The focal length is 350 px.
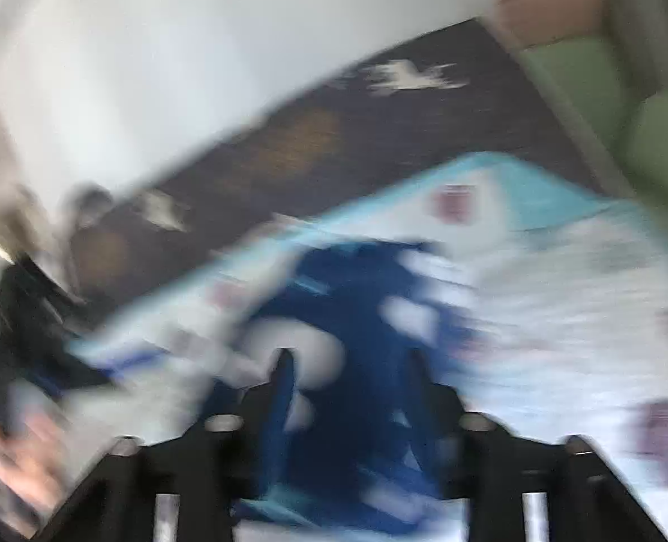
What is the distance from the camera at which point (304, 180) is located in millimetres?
853

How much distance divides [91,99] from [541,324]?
164.6 centimetres

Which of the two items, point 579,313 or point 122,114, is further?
point 122,114

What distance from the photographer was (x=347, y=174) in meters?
0.803

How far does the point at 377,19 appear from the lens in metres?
0.869

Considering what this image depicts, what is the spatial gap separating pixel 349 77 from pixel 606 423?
1.009 metres

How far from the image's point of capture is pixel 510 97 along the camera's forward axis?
0.683 meters

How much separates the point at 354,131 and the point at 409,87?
0.194m

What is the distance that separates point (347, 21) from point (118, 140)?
0.983 m

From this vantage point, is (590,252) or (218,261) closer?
(590,252)

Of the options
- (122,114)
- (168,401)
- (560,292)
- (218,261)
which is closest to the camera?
(560,292)

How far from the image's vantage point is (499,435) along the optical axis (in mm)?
72

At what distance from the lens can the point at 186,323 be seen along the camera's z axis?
2.523ft

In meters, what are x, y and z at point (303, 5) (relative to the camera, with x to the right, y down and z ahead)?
(-0.108, -0.849, 0.870)

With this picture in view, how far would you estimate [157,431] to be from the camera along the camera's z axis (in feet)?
1.771

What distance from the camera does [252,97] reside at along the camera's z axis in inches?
40.90

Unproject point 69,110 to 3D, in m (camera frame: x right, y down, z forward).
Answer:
(-1.182, -0.698, 1.078)

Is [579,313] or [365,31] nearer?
[579,313]

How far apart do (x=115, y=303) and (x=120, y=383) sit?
0.395 meters

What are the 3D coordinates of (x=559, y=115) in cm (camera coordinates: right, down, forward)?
(52.2, -36.2, 62.5)

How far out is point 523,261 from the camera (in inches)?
20.45

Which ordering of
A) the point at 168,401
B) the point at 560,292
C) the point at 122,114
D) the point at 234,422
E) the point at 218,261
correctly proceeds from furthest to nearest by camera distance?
the point at 122,114 > the point at 218,261 > the point at 168,401 > the point at 560,292 > the point at 234,422

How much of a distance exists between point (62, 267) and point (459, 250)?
1.473 m
